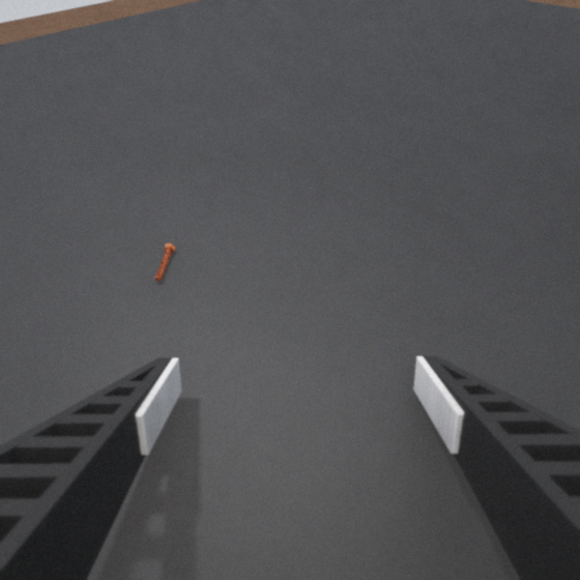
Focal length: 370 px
Prompt: Could you work out the distance between the bolt located at (164, 262) and the surface at (373, 337)?
Response: 10.2 cm.

Prompt: Say how far the surface at (410, 377) is from the surface at (144, 207).
Response: 16.9 cm.

Prompt: Judging from the image, how far is the surface at (468, 23) from the surface at (380, 13)?
Response: 10.6 cm.

Prompt: Say the depth of the bolt located at (164, 262).
Response: 17.7 cm.

Prompt: What is the depth value of the surface at (450, 260)?
Response: 17.4 cm.

Prompt: Order the surface at (373, 337) and the surface at (380, 13) by distance to the camera: which is closest?
Response: The surface at (373, 337).

Prompt: Tell me how far into the scene the surface at (144, 207) sits, measured from the camera.
Response: 21.4 cm.

Prompt: Please tell me the depth of the surface at (410, 377) as seen from the camera.
Response: 13.6 cm.

